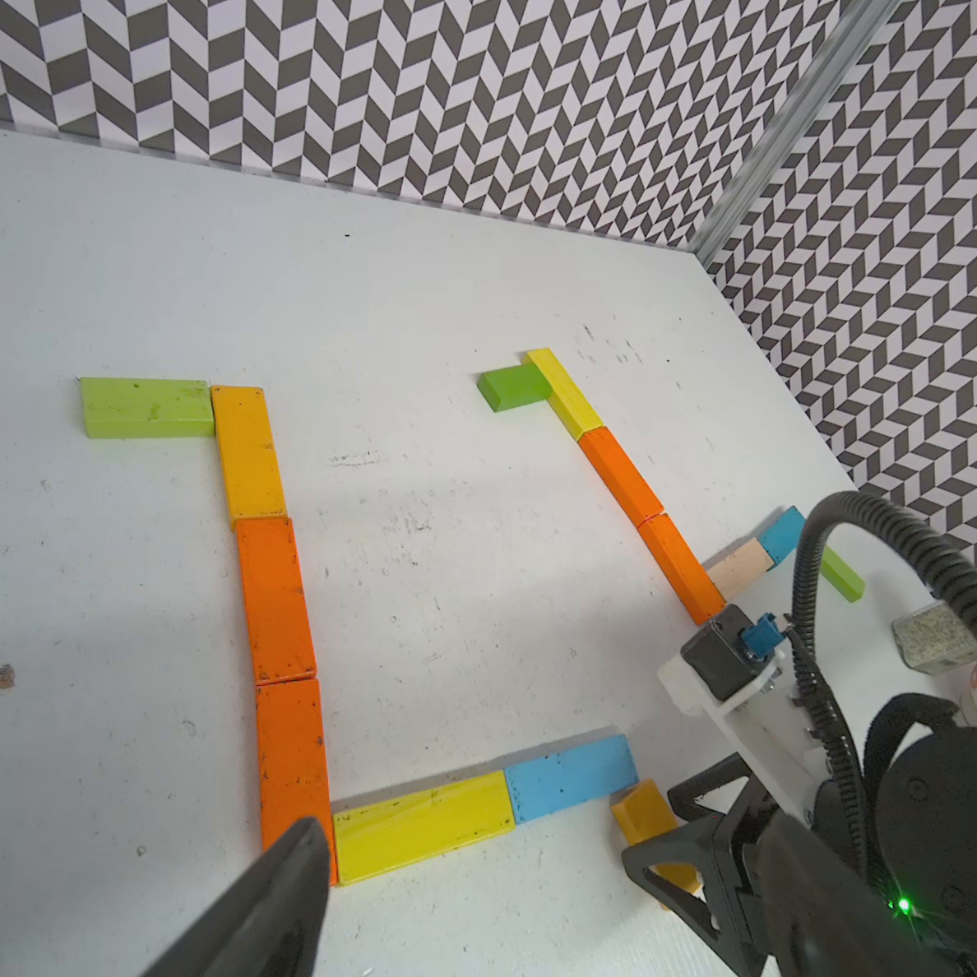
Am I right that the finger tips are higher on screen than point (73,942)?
yes
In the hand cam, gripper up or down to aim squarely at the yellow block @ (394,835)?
down
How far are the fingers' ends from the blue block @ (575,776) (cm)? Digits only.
24.5
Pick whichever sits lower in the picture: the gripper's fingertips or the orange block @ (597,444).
the gripper's fingertips
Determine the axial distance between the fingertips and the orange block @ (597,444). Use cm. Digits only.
38.7
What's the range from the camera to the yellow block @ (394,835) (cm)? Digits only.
26.4
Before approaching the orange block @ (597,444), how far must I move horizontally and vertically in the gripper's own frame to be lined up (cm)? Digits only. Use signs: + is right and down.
7.1, 7.7
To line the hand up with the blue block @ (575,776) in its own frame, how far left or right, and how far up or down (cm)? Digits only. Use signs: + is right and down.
3.4, 18.3
